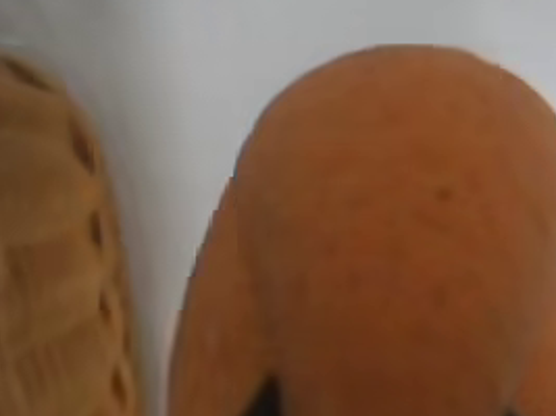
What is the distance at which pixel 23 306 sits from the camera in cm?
22.2

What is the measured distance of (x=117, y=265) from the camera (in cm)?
27.8

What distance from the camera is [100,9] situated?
27.1 cm

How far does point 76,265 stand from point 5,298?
40 mm

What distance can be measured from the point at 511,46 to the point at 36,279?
0.113 meters

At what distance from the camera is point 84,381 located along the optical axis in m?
0.250

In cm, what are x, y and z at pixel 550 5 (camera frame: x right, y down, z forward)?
(5.9, -4.4, 22.5)

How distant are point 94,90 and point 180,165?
0.030m

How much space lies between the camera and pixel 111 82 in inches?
10.83

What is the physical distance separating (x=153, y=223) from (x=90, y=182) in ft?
0.070

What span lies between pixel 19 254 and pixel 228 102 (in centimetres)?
6.7

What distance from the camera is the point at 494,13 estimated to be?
23.0 centimetres

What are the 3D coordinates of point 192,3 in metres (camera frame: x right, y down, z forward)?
(-0.021, -0.050, 0.260)

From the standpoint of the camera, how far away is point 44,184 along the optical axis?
0.240 meters

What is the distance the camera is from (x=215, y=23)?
0.259 meters

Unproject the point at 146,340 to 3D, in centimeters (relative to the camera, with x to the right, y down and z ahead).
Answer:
(-3.4, 3.4, 28.8)

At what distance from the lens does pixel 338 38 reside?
24.7 cm
